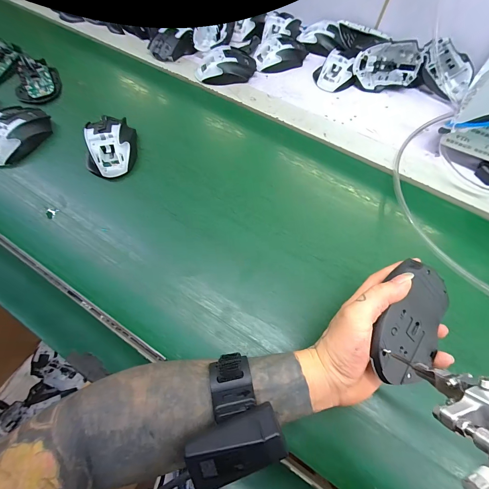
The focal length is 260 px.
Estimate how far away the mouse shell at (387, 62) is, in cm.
48.2
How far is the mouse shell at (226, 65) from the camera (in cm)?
49.6
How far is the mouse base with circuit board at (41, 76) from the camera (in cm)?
47.8
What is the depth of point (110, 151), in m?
0.39
